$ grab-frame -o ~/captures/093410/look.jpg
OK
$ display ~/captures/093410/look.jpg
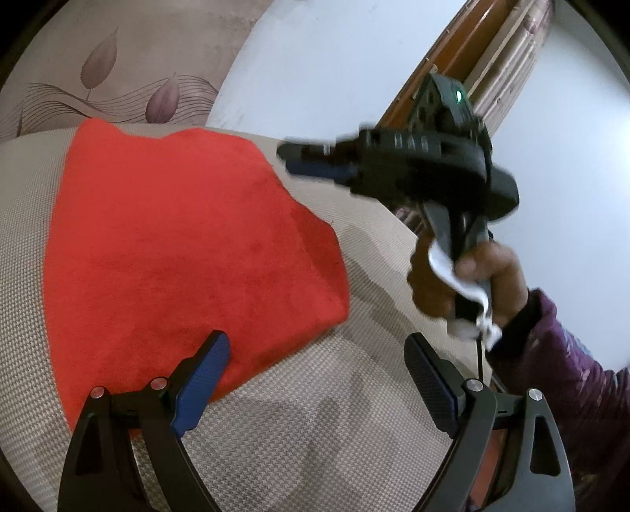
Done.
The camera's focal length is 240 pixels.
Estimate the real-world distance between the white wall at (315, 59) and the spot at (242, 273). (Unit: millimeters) 492
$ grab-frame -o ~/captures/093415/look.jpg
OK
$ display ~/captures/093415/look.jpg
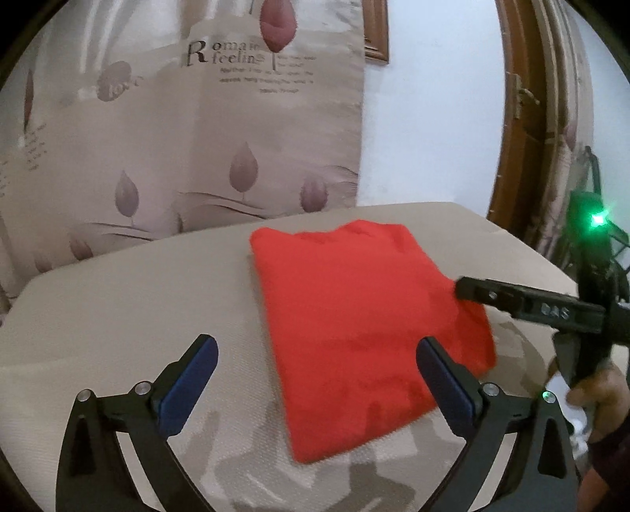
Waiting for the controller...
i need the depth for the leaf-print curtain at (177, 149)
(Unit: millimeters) 308
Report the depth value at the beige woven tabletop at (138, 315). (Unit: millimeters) 218
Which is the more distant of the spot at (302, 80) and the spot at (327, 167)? spot at (327, 167)
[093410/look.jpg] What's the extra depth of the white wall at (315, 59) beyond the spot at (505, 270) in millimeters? 233
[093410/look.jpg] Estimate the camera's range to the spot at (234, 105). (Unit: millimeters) 362
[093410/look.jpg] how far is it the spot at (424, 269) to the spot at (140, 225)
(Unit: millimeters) 210
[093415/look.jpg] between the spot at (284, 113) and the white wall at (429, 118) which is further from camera white wall at (429, 118)
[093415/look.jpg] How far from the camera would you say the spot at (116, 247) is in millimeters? 356
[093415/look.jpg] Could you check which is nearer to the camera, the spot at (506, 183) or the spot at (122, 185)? spot at (122, 185)
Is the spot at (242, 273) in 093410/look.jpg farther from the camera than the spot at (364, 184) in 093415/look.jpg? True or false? false
